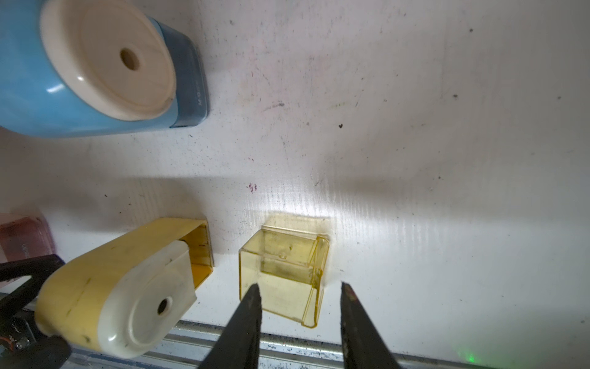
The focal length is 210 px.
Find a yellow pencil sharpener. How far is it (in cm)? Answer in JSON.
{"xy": [115, 299], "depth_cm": 10.5}
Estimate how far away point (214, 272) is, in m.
0.186
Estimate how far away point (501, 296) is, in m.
0.141
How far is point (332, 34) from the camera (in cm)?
12.4
